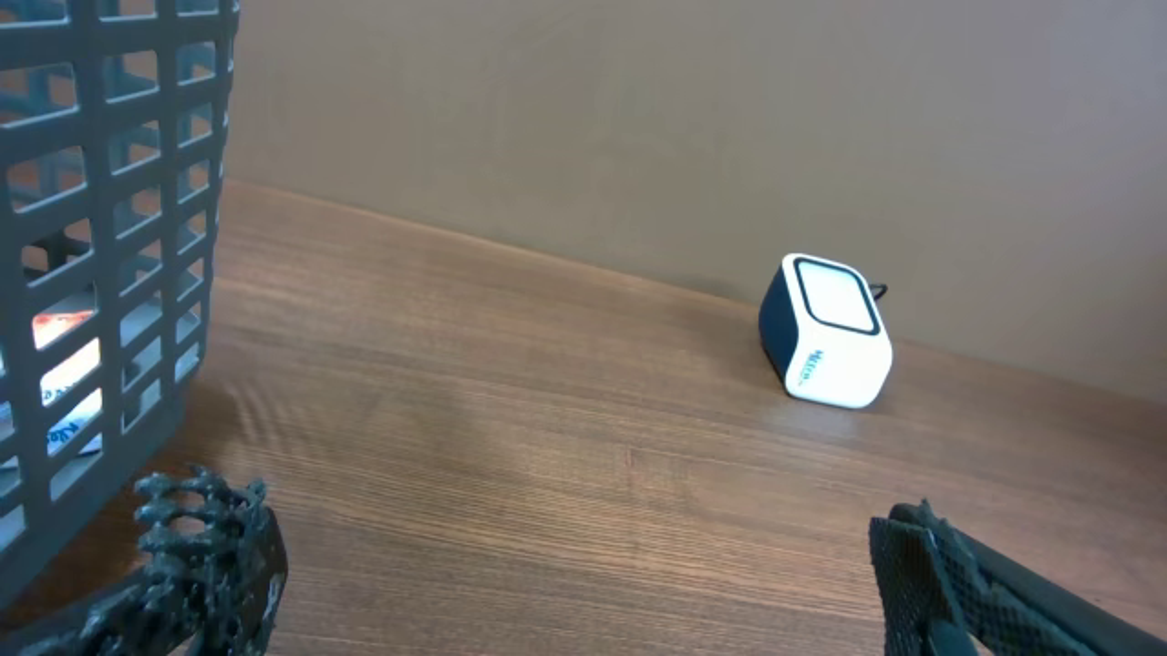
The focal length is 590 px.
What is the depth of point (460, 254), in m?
0.564
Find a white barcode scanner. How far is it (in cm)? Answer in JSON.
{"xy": [825, 336], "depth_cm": 48.5}
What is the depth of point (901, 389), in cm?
57.4
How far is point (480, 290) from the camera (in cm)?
51.6
